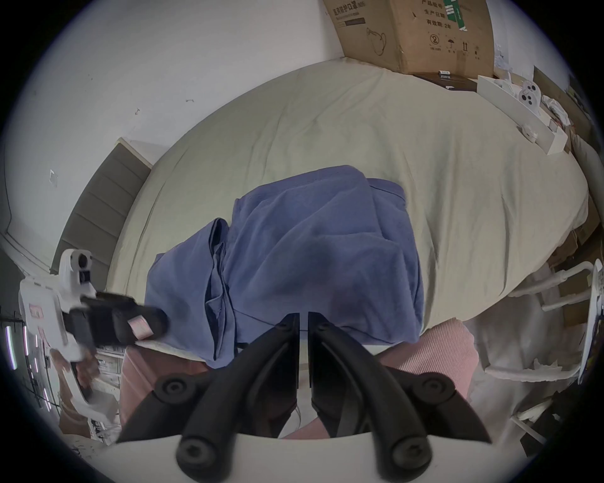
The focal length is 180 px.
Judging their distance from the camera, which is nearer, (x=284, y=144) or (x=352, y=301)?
(x=352, y=301)

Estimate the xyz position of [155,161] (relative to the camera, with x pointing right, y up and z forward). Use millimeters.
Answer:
(-1111, 610, 962)

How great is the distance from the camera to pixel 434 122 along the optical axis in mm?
209

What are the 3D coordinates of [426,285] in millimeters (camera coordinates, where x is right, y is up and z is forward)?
(115, -40, 136)

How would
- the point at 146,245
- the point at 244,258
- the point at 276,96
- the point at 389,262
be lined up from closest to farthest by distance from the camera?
the point at 389,262 → the point at 244,258 → the point at 146,245 → the point at 276,96

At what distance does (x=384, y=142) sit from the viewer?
22.3cm

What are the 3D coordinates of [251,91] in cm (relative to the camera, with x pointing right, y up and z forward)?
(-26.5, 79.7, 69.9)

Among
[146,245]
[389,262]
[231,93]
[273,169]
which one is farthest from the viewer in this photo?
[231,93]

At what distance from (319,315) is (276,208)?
0.14 meters

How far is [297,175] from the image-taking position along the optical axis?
222mm

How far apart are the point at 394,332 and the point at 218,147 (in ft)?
1.83

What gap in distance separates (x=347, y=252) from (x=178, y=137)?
53.27 inches

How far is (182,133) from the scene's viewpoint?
34.45 inches

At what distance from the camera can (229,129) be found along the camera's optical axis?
0.48 meters

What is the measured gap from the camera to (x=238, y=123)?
472mm

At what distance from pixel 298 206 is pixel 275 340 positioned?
145 mm

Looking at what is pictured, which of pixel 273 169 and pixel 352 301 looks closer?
pixel 352 301

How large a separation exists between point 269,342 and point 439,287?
154 millimetres

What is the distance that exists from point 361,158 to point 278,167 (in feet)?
0.43

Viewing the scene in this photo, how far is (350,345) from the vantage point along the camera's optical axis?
7.0 cm

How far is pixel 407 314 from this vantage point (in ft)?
0.41

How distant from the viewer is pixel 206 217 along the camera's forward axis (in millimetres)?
295
